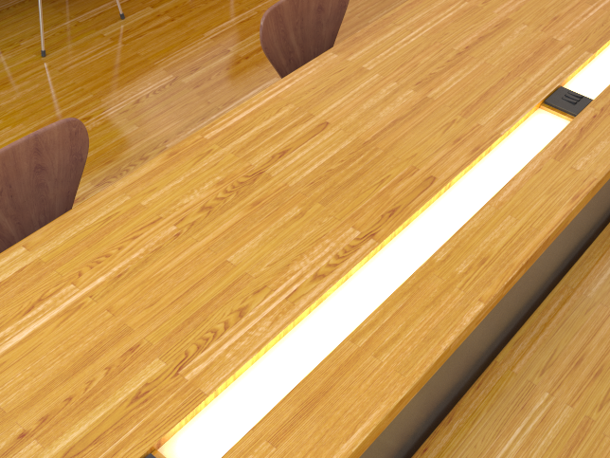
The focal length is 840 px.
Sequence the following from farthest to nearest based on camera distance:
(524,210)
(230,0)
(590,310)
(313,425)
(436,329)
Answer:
(230,0) > (590,310) > (524,210) > (436,329) > (313,425)

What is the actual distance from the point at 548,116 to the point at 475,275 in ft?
2.10

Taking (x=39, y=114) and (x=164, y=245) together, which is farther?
(x=39, y=114)

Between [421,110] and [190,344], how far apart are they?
0.89m

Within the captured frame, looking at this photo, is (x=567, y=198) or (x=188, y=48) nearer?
(x=567, y=198)

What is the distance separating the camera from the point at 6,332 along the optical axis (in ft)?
4.71

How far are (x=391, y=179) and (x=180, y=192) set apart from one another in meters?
0.45

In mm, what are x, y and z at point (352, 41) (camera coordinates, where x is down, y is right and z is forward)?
(-498, 126, 2241)

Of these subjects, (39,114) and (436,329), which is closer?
(436,329)

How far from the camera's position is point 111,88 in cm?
306

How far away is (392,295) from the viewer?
1.57m

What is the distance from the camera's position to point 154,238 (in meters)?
1.63

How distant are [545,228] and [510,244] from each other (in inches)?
3.8

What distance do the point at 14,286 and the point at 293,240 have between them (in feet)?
1.76

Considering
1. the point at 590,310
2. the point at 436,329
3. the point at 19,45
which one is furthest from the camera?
the point at 19,45

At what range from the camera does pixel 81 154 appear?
5.95ft

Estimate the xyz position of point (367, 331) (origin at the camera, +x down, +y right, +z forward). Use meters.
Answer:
(0.18, 0.11, 1.50)

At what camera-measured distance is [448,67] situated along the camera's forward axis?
7.13 ft

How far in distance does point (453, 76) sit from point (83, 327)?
117cm

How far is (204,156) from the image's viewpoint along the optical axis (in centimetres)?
183

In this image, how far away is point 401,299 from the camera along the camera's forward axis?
1567 mm

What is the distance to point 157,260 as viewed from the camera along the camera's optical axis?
1.59 meters

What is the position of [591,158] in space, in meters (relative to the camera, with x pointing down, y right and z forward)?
(-0.16, 0.64, 1.93)
